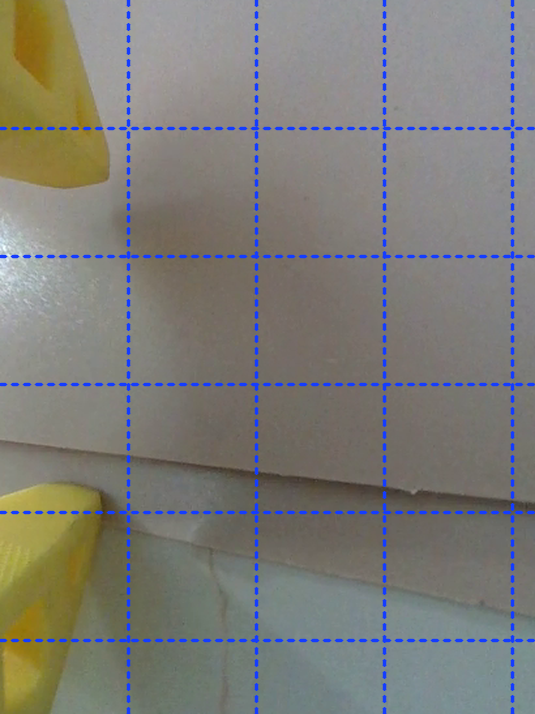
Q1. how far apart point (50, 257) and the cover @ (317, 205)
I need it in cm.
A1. 6.7 centimetres

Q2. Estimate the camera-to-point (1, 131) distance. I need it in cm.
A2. 7.0 centimetres

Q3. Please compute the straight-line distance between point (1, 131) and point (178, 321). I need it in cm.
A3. 4.0 centimetres

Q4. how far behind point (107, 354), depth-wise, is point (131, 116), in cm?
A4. 2.2 centimetres

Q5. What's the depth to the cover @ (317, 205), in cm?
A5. 8.6 centimetres

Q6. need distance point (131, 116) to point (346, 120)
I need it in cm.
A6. 5.8 centimetres

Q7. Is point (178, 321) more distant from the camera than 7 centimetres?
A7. yes

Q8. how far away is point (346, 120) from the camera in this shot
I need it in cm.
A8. 9.0 centimetres

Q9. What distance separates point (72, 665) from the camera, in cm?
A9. 8.0 centimetres

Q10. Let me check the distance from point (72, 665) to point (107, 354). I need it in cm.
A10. 5.1 centimetres

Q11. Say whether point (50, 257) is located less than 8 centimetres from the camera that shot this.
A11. no

